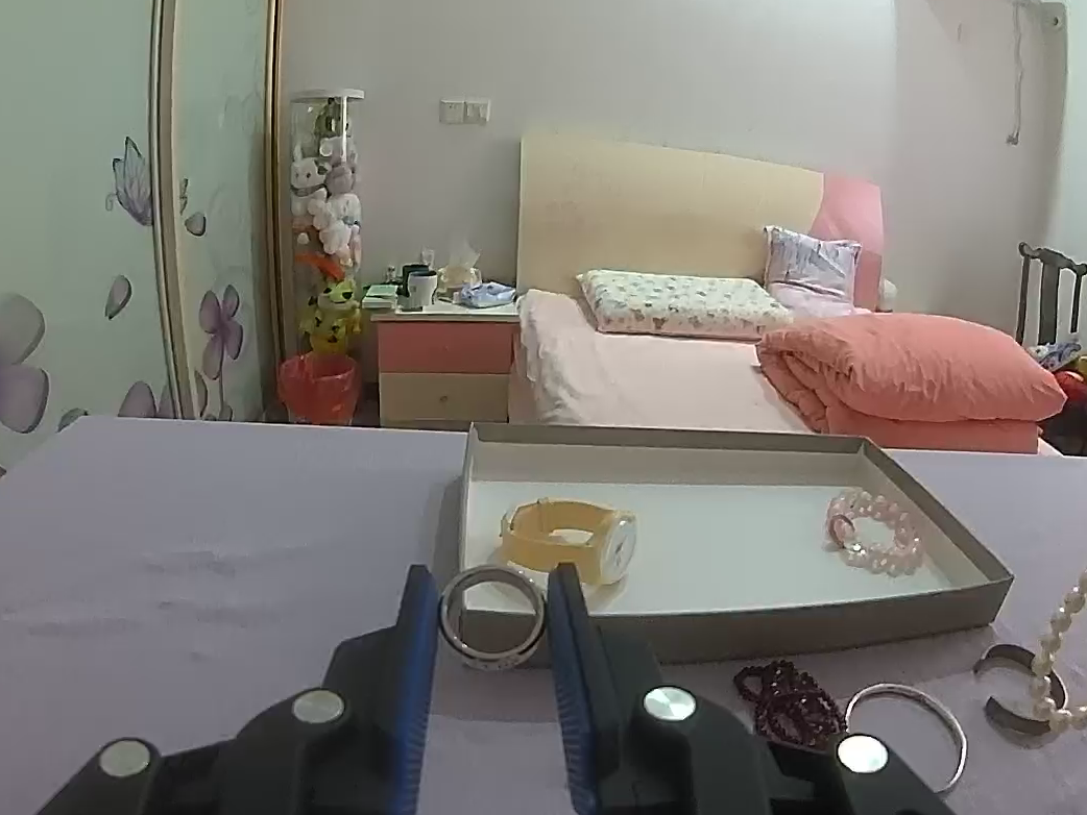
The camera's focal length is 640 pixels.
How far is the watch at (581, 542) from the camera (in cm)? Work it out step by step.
Real size ≈ 7.7 cm
Edge pixels: (502, 524), (633, 554)
Apparent size = √((633 - 502)² + (554 - 524)²) = 134 px
Distance = focal length · real size / apparent size = 640 · 7.7 / 134 = 36.8 cm
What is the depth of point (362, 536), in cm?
38.0
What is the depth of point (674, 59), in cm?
198.2
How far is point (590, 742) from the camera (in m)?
0.072
